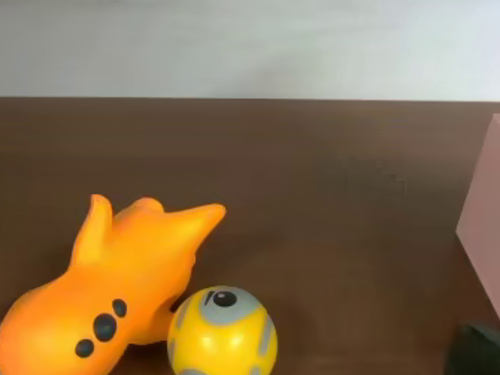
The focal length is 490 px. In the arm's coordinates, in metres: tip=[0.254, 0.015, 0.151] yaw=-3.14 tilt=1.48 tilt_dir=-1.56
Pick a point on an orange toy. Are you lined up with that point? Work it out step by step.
Orange toy: at (97, 311)
Spot straight below the gripper: below the image
Error right in the image: about -0.062 m
Error up in the image: about 0.109 m
Image right, in the arm's axes = (cos(yaw), sin(yaw)) = (cos(-3.14), sin(-3.14)) = (-1.000, -0.002)
Image up, in the arm's axes = (-sin(yaw), cos(yaw)) = (0.002, -1.000)
Move = error right * image right + error up * image up = -0.062 * (-1.000, -0.002) + 0.109 * (0.002, -1.000) = (0.062, -0.109) m
Target = tip + move = (0.254, 0.015) + (0.062, -0.109) = (0.316, -0.094) m
Distance to move = sqrt(0.062^2 + (-0.109)^2) = 0.125 m
Lined up (within 0.02 m)? 0.125 >= 0.02, so no
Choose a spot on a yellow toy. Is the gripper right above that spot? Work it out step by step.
Yellow toy: at (224, 342)
Spot straight below the gripper: below the image
Error right in the image: about 0.002 m
Error up in the image: about 0.098 m
Image right, in the arm's axes = (cos(yaw), sin(yaw)) = (cos(-3.14), sin(-3.14)) = (-1.000, -0.002)
Image up, in the arm's axes = (-sin(yaw), cos(yaw)) = (0.002, -1.000)
Move = error right * image right + error up * image up = 0.002 * (-1.000, -0.002) + 0.098 * (0.002, -1.000) = (-0.002, -0.098) m
Target = tip + move = (0.254, 0.015) + (-0.002, -0.098) = (0.252, -0.083) m
Distance to move = sqrt((-0.002)^2 + (-0.098)^2) = 0.098 m
Lined up (within 0.02 m)? 0.098 >= 0.02, so no
